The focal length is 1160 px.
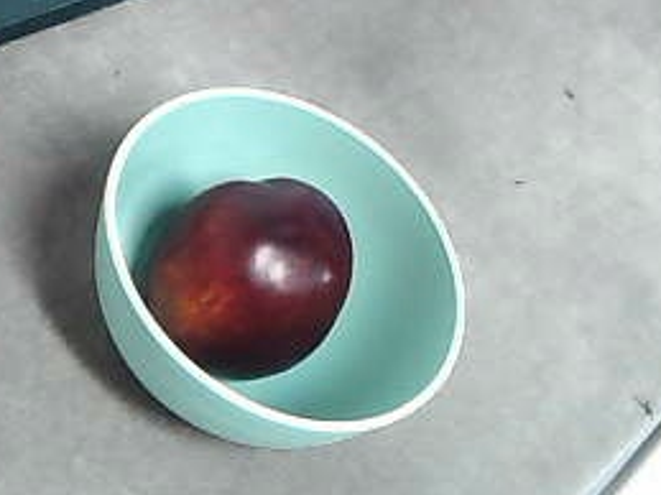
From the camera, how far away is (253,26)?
48.0 cm

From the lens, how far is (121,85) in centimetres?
42.8

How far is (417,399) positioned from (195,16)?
205 millimetres

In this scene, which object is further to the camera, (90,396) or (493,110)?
(493,110)

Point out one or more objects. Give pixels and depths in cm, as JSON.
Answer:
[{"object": "plum", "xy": [251, 271], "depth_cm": 34.3}, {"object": "bowl", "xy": [407, 261], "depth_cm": 39.2}]

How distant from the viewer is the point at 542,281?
1.580ft

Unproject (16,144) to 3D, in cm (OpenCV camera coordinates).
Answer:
(-10.7, -3.6, 39.1)

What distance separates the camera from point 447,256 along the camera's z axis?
0.383 meters

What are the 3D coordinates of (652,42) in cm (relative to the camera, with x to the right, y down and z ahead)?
(16.2, -10.4, 61.4)

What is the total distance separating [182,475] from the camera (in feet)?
1.168

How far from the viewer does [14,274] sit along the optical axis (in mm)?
364

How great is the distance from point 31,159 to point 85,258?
0.041 m

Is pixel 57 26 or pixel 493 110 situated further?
pixel 493 110

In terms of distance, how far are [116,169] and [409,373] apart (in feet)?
0.358

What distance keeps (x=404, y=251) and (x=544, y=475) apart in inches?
4.07

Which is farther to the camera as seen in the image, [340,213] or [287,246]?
[340,213]

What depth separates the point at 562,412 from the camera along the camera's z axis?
1.471 feet

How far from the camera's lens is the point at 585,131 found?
54.8 cm
